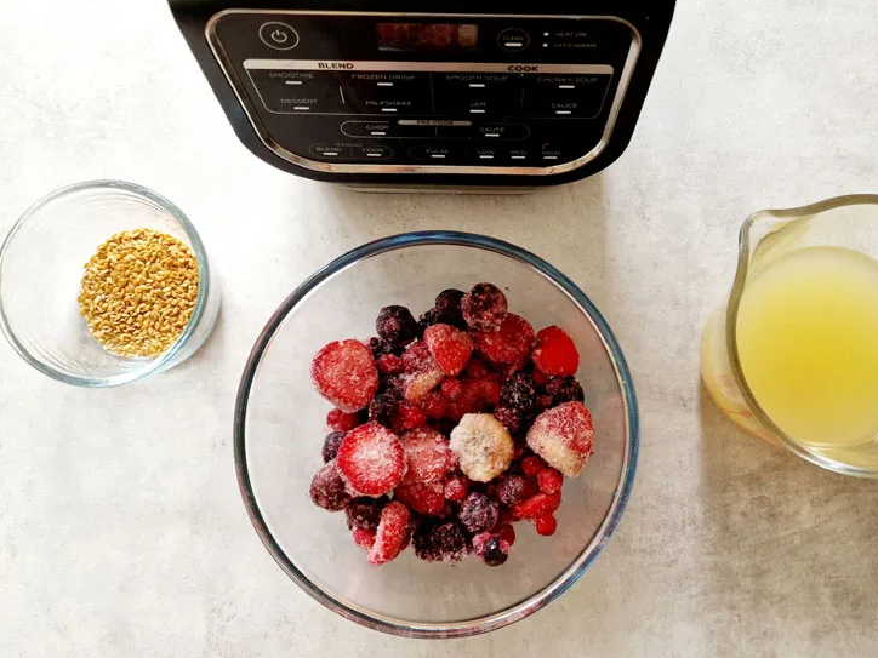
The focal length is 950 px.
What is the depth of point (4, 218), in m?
0.483
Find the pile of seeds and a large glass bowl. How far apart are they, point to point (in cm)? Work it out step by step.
Pile of seeds: pixel (138, 292), depth ≈ 47.3 cm
Large glass bowl: pixel (301, 433), depth ≈ 46.0 cm
Gap across the image ≈ 10.9 cm
Depth gap = 47.3 - 46.0 = 1.3 cm
Straight-line distance = √(gap across the image² + depth gap²) = √(10.9² + 1.3²) = 11.0 cm
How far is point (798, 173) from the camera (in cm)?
47.3
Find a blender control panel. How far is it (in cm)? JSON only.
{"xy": [427, 89], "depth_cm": 35.6}
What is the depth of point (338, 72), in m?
0.348
